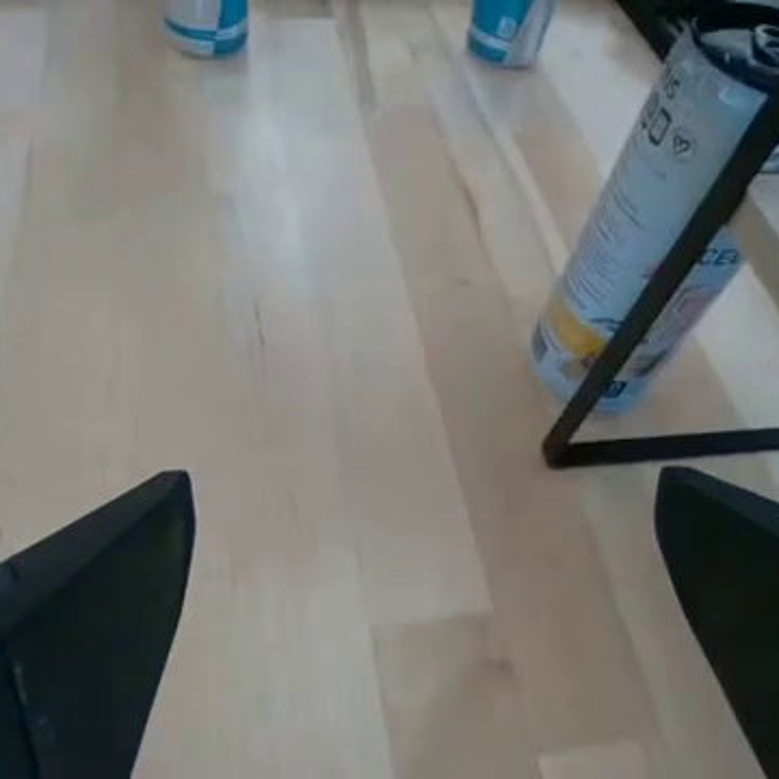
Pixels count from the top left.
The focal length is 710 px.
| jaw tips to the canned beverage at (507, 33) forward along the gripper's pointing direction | 0.418 m. |
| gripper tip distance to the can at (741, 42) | 0.184 m. |
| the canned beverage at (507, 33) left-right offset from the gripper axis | 0.090 m right. |
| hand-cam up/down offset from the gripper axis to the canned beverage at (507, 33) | 0.111 m up. |
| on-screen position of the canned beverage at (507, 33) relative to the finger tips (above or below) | Above. |
